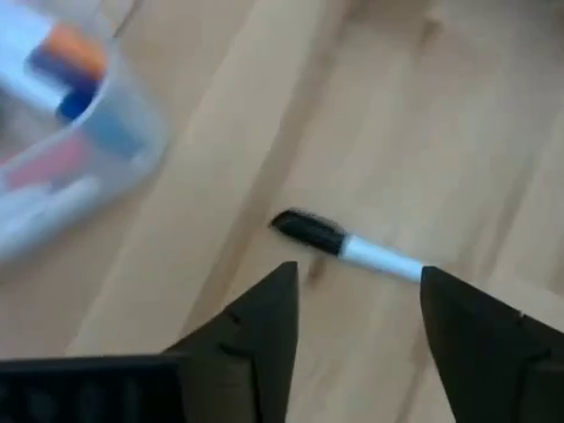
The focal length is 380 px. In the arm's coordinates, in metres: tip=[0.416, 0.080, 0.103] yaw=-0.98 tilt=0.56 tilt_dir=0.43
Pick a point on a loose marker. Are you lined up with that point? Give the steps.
Loose marker: at (346, 244)
Going straight down, the gripper lands at: (334, 286)
Offset right in the image ~ 0.006 m
Offset up in the image ~ 0.019 m
Image right, in the arm's axes = (cos(yaw), sin(yaw)) = (cos(-0.98), sin(-0.98)) = (0.557, -0.830)
Image up, in the arm's axes = (-sin(yaw), cos(yaw)) = (0.830, 0.557)
Move = offset right * image right + offset up * image up = 0.006 * (0.557, -0.830) + 0.019 * (0.830, 0.557) = (0.019, 0.006) m
Target = tip + move = (0.416, 0.080) + (0.019, 0.006) = (0.435, 0.086) m
Length of the move = sqrt(0.019**2 + 0.006**2) = 0.01992 m
Lined up (within 0.02 m)? 0.01992 < 0.02, so yes
